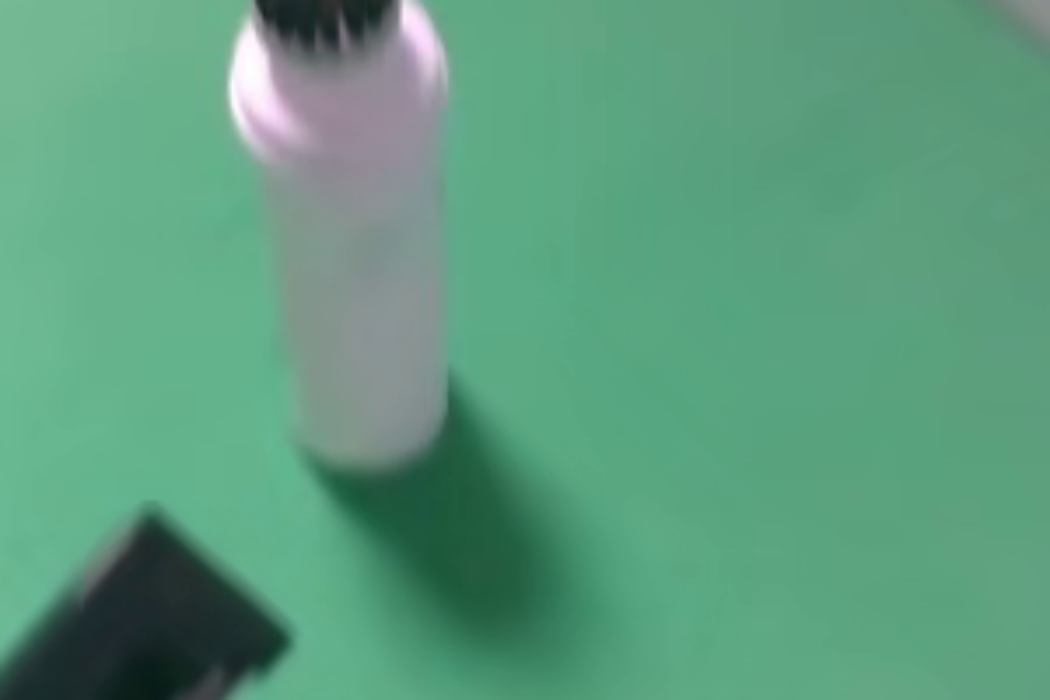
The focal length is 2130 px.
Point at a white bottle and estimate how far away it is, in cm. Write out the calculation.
Position in the image: (344, 215)
Endpoints: (261, 184), (443, 182)
Size in the image = √((443 − 261)² + (184 − 182)²) = 182 px
Actual size ≈ 3.4 cm
Distance from the camera = focal length × actual size / size in the image = 2130 × 3.4 / 182 = 39.8 cm
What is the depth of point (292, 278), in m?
0.418
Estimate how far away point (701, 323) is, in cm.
49.2
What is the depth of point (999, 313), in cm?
49.0
